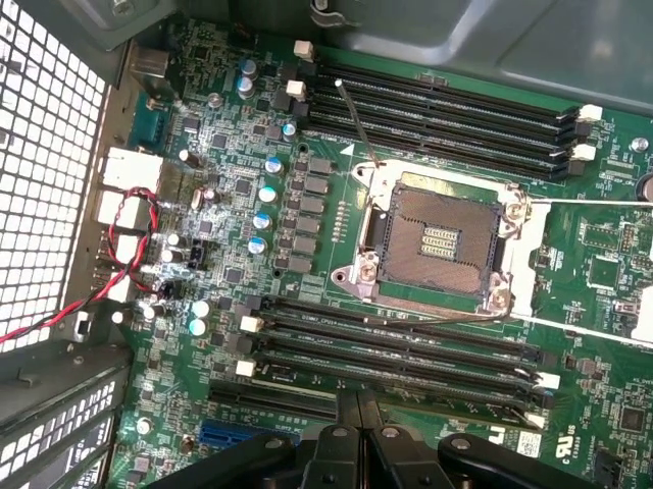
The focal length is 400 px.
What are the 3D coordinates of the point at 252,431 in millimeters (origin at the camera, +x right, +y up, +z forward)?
(-37, -92, 202)

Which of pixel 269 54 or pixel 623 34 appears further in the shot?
pixel 269 54

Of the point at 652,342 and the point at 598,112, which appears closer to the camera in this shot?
the point at 652,342

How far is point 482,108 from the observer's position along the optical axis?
213 mm

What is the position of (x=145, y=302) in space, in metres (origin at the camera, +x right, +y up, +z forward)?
(-0.093, -0.027, 0.206)

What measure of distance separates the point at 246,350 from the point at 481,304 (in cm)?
12.3

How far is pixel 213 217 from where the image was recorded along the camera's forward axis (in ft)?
0.688

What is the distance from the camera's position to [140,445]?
0.668 feet

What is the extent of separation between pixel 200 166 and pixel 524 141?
173 millimetres

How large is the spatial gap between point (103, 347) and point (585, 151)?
0.852ft

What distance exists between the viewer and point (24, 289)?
14.6 centimetres

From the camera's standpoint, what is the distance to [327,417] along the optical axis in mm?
204

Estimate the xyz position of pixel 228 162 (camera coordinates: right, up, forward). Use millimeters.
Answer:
(-51, 46, 211)

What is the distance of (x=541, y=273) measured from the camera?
216 mm

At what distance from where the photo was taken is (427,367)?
0.209 m

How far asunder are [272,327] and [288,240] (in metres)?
0.045

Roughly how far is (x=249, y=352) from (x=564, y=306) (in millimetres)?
168

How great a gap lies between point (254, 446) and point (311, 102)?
163mm

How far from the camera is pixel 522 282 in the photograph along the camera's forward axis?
203 millimetres

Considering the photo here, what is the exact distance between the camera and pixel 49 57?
5.35 inches
